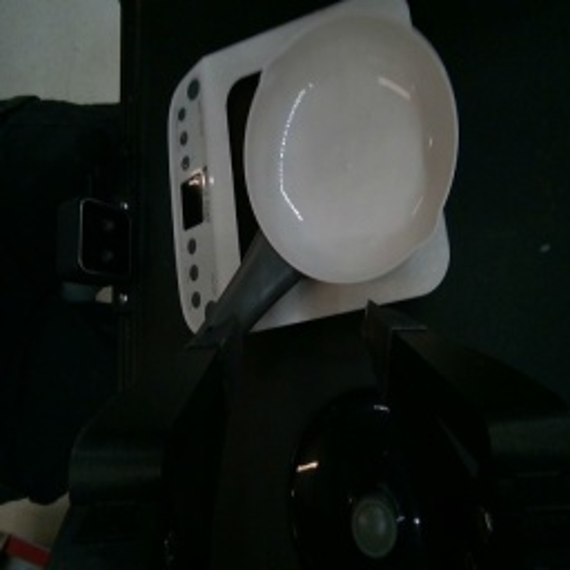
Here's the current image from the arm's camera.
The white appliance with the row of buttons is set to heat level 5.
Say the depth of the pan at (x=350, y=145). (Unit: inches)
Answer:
about 8.5in
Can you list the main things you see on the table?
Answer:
Pan, portable cooktop, dark lid
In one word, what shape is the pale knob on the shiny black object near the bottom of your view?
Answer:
Round
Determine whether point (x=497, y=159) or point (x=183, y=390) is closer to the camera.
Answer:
point (x=183, y=390)
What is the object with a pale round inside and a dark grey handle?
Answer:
It is a small frying pan.
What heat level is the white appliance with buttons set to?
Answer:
The white appliance is set to heat level 5.
